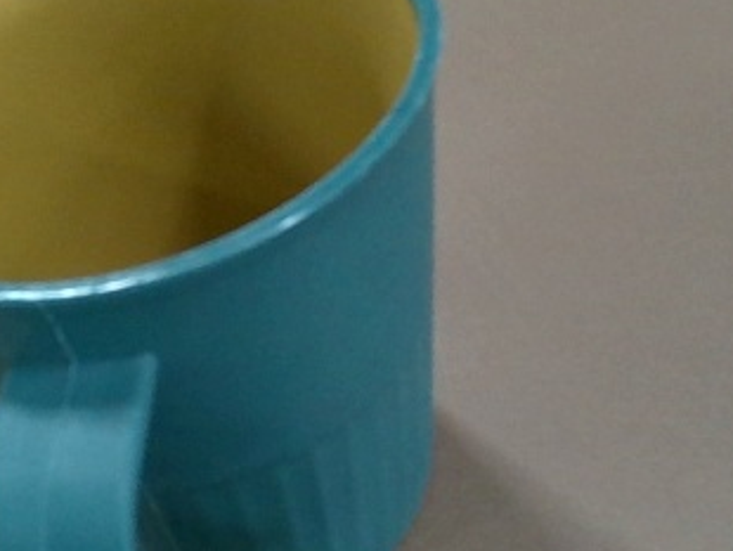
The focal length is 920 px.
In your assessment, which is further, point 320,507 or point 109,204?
point 109,204

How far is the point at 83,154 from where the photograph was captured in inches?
6.39

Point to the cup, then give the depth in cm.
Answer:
(192, 256), 9.2 cm

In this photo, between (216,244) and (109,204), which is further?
(109,204)

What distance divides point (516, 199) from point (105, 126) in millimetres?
114

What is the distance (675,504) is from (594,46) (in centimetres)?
15.0

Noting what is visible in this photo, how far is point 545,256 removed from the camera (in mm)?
225

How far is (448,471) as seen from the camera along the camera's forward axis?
0.185m

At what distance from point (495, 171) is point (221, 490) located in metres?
0.146

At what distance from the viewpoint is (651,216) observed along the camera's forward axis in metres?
0.231

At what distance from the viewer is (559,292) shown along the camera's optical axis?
8.52 inches

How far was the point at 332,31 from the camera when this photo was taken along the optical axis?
146 millimetres

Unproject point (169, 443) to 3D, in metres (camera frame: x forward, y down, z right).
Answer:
(0.111, 0.021, -0.025)

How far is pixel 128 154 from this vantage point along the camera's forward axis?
6.64 inches

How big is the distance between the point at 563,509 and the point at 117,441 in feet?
0.364

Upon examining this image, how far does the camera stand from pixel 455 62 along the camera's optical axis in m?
0.282

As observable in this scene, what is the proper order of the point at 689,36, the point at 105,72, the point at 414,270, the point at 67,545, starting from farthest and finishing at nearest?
the point at 689,36, the point at 105,72, the point at 414,270, the point at 67,545

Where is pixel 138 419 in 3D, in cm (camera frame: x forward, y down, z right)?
(9.3, 1.5, -2.4)
